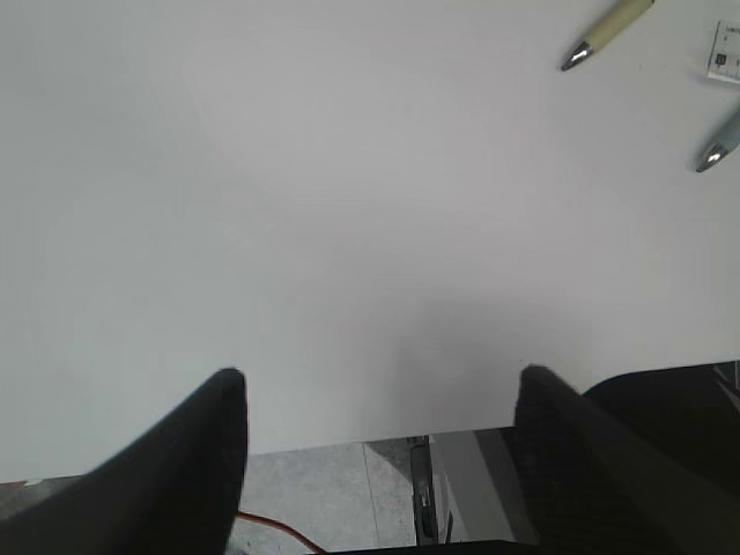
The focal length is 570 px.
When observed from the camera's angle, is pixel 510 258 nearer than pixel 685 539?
No

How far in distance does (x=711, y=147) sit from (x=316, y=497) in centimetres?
116.6

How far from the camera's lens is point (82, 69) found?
31.3 centimetres

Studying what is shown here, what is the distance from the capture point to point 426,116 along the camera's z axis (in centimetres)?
31.1

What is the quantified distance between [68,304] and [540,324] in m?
0.271

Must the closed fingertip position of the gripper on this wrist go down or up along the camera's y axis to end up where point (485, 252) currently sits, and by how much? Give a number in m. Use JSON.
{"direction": "up", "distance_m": 0.036}

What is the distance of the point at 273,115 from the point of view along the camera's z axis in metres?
0.313

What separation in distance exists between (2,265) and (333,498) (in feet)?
3.561

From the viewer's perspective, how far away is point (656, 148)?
1.022 ft

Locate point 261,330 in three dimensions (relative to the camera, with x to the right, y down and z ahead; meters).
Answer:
(-0.063, 0.041, 0.330)

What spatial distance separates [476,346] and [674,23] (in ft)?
0.664

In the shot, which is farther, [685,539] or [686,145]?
[686,145]

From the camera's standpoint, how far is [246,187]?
0.319 metres

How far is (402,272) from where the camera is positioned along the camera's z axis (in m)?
0.323

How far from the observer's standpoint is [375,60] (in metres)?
0.308

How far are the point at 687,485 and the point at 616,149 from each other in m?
0.269

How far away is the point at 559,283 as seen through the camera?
32.3 centimetres

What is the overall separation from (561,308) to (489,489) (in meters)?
0.589

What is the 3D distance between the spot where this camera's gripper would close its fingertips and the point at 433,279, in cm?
20.7

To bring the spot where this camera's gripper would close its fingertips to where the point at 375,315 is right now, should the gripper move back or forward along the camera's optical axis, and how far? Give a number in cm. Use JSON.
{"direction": "forward", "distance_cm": 20.7}

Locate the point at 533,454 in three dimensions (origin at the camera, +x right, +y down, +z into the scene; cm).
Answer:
(3.1, 3.7, 10.7)

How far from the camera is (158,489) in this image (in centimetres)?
7.6

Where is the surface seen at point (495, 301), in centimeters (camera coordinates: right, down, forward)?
(7.1, 2.4, 32.5)

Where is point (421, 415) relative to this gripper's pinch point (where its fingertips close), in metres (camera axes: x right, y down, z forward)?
(0.028, 0.060, 0.215)

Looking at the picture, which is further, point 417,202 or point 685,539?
point 417,202
